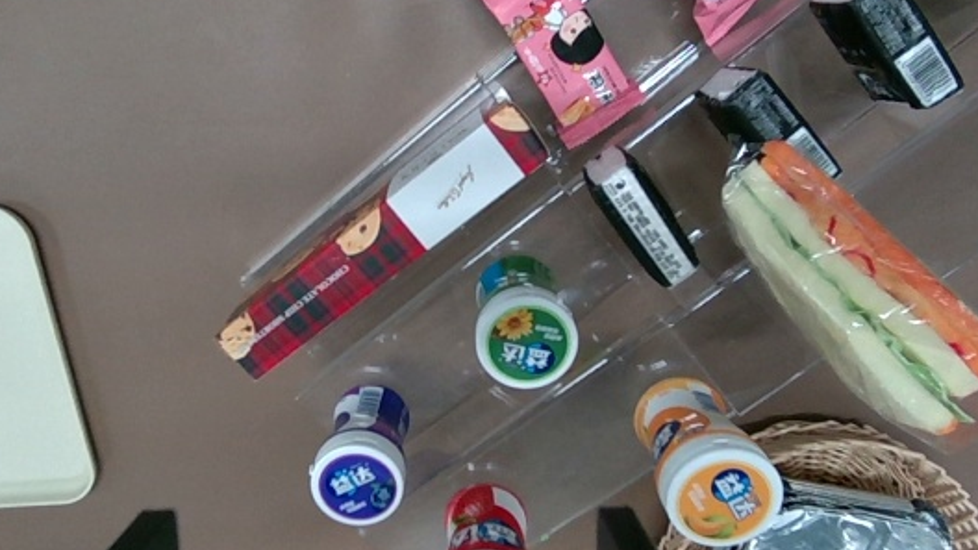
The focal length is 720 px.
Along the camera's viewing axis, the sandwich @ (895, 332) is 0.309 m out.
The real width of the sandwich @ (895, 332) is roughly 0.059 m.
The overall length of the sandwich @ (895, 332) works out to 0.141 m.
